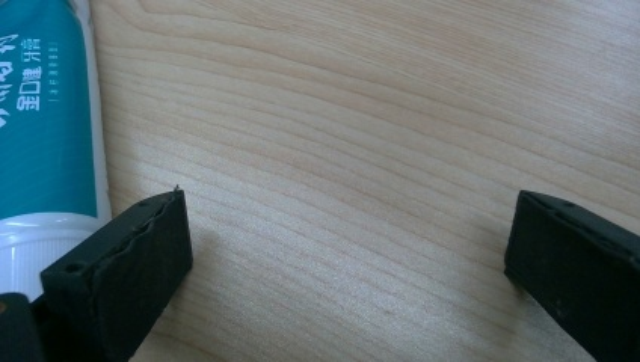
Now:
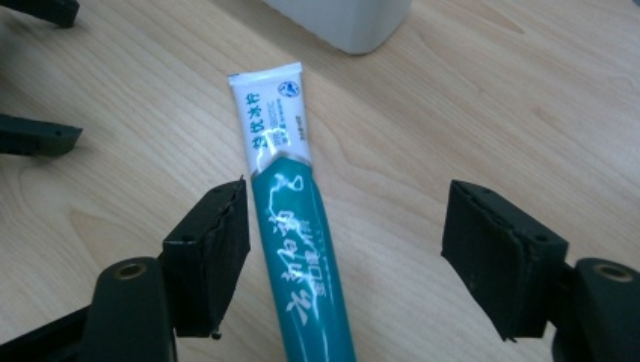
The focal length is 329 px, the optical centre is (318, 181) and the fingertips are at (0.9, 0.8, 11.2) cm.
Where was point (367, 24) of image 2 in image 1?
out of view
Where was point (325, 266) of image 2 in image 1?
[51, 80]
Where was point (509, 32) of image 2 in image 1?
out of view
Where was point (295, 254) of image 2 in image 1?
[8, 75]
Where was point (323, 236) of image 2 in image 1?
[63, 53]
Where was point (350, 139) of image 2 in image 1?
out of view
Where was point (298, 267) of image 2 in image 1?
[6, 87]
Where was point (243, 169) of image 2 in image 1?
out of view
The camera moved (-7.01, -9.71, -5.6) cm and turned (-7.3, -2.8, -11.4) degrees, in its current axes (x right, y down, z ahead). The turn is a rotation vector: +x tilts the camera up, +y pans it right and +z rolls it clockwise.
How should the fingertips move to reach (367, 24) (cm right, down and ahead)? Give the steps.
In image 1: out of view, so can't triangulate
Estimated depth: about 19.1 cm
Right of the camera = (x - centre x) * depth / focal length = (367 - 318) * 19.1 / 329 = 2.8 cm
Down from the camera = (y - centre y) * depth / focal length = (24 - 181) * 19.1 / 329 = -9.1 cm
Offset = (right, down, depth) - fingertips = (2.8, -9.1, 19.1) - (0.9, 0.8, 11.2) = (1.9, -9.9, 7.9) cm
If I closed now, would that point be between the fingertips? no
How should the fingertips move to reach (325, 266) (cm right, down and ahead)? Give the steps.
In image 1: (51, 80)
Lens distortion: small
With the camera's turn undone = (51, 80) rotated by (7.3, 2.8, 11.4) degrees = (92, -15)
Disparity in y = -15 - 266 = -281 px
Pixels from centre = -15 - 181 = -196 px
Depth = (focal length * move down - pixels from centre * move ahead) / disparity = (329 * (-9.71) - (-196) * (-5.6)) / (-281) = (-3194.59 - 1097.6) / (-281) = -4292.19 / (-281) = 15.3 cm
Right of the camera = (x - centre x) * depth / focal length = (325 - 318) * 15.3 / 329 = 0.3 cm
Down from the camera = (y - centre y) * depth / focal length = (266 - 181) * 15.3 / 329 = 4.0 cm
Offset = (right, down, depth) - fingertips = (0.3, 4.0, 15.3) - (0.9, 0.8, 11.2) = (-0.6, 3.2, 4.1) cm
If I closed now, would that point be between the fingertips? no
